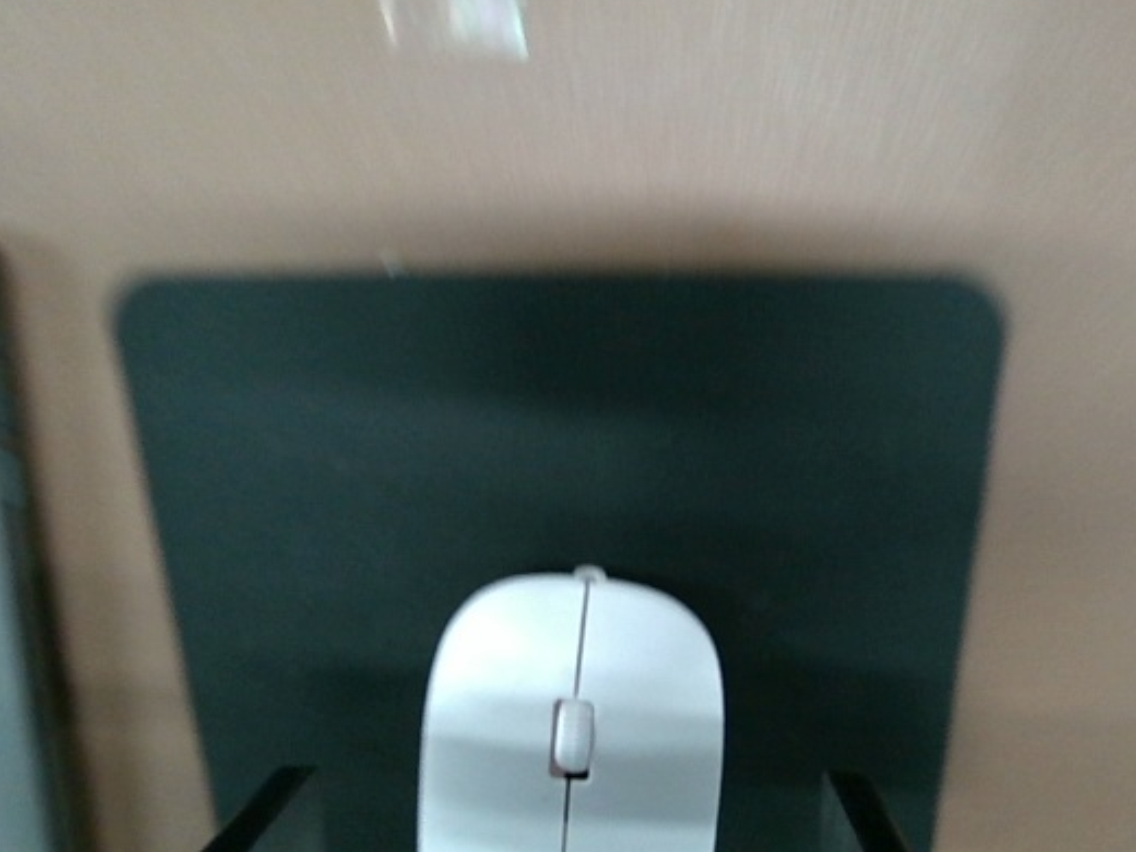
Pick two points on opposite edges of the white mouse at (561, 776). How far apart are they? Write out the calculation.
True size ≈ 6.1 cm
Endpoints: (420, 776), (719, 776)
Size in pixels = 719 − 420 = 299 px
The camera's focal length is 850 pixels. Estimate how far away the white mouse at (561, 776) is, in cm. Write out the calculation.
Distance from the camera = focal length × true size ÷ size in pixels = 850 × 6.1 ÷ 299 = 17.3 cm
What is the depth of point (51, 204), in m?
0.150
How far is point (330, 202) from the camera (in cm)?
14.7
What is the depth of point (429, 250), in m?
0.149
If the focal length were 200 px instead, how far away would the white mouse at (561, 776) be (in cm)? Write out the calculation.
Distance from the camera = focal length × true size ÷ size in pixels = 200 × 6.1 ÷ 299 = 4.1 cm
